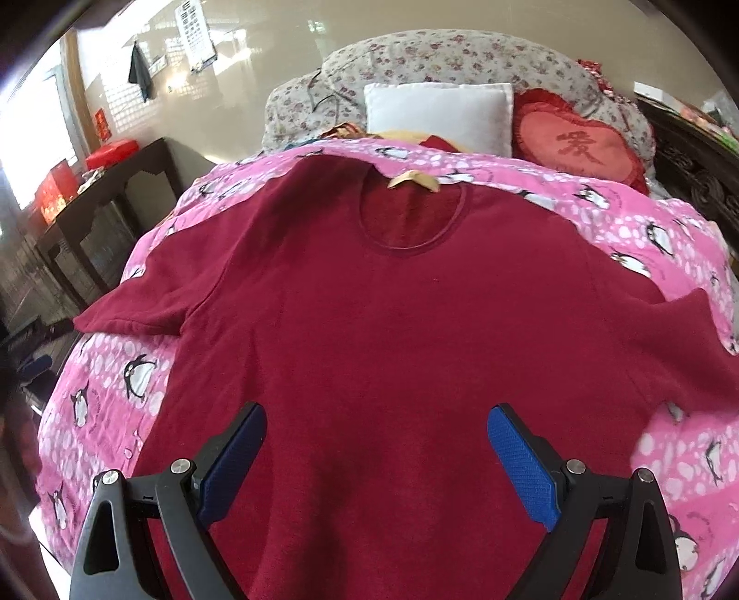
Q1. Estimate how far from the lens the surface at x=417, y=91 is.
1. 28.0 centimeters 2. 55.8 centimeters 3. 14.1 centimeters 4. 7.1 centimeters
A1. 2

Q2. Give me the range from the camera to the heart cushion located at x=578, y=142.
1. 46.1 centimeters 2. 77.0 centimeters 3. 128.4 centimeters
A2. 1

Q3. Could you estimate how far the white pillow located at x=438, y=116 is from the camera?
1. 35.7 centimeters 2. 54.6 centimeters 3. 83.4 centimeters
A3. 2

